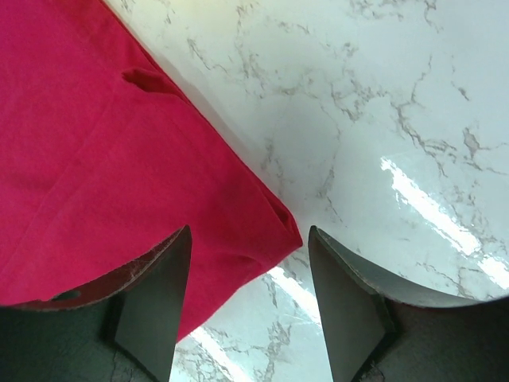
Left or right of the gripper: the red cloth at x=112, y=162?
left
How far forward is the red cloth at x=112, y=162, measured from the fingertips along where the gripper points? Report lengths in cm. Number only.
5.5
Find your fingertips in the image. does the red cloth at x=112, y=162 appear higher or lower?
higher
